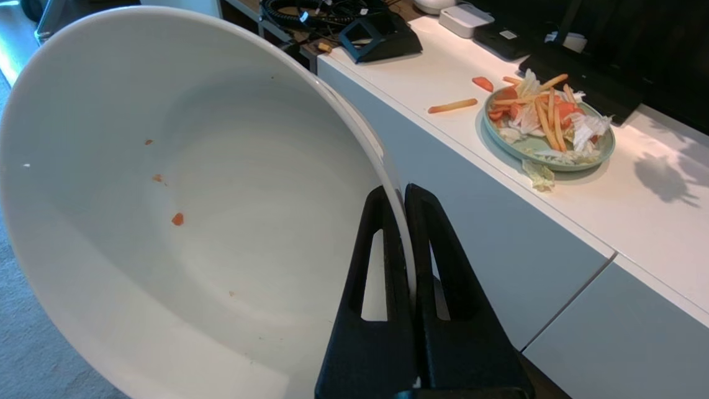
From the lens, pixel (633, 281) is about 18 inches away.
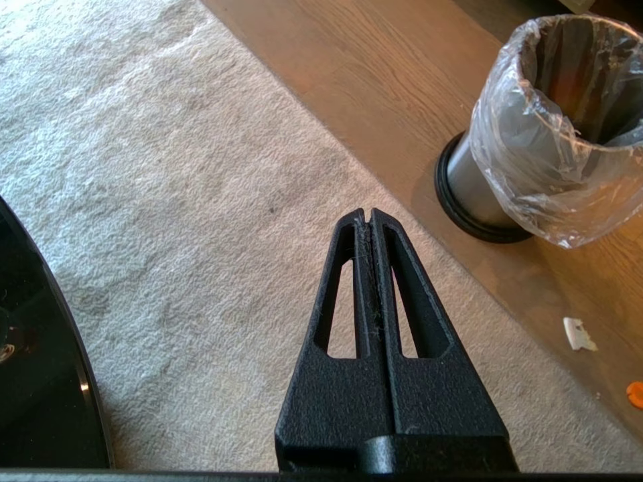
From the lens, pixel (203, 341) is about 28 inches away.
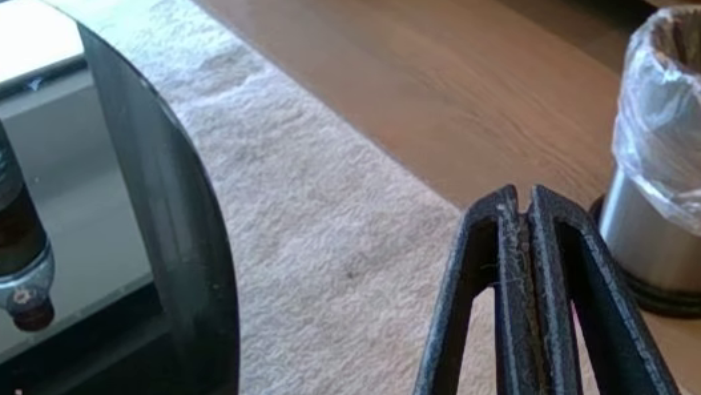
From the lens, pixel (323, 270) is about 43 inches away.
